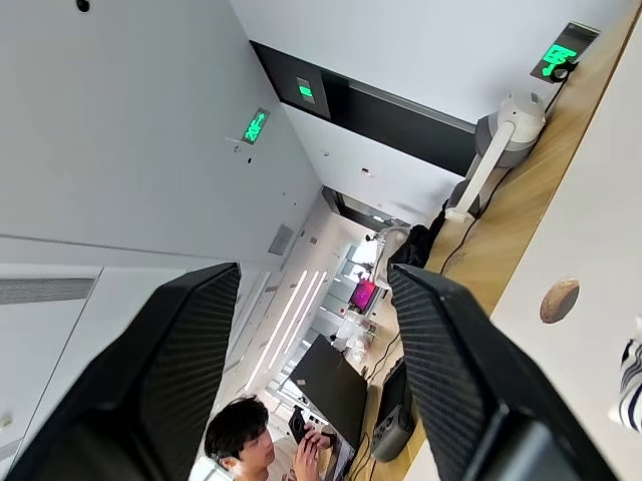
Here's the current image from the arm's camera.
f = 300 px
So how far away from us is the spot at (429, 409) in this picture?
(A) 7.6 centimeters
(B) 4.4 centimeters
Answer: A
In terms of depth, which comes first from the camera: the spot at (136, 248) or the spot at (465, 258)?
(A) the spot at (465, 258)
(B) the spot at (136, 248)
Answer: A
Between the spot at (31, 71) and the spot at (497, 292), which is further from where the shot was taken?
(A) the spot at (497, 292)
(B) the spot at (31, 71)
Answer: B
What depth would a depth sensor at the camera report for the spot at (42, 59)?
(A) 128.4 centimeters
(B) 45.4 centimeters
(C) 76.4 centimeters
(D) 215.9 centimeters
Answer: A
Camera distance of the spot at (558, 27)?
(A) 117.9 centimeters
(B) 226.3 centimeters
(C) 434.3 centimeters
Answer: A
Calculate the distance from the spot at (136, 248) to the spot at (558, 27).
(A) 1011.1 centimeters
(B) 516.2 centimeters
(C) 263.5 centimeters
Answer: C
